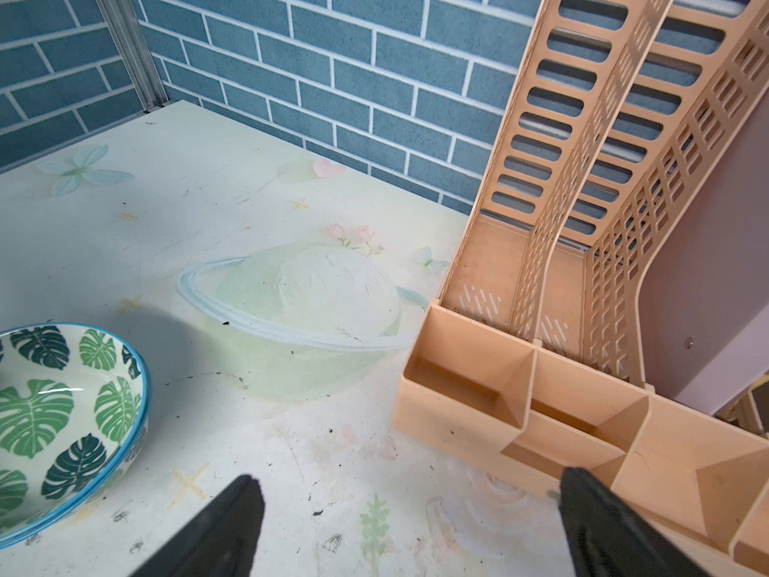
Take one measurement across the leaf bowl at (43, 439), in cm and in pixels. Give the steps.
True size: about 12.4 cm
Edges: (43, 324), (43, 528)
Size in pixels = 528 - 324 = 204 px
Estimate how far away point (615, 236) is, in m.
0.389
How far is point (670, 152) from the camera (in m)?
0.333
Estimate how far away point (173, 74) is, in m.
0.575
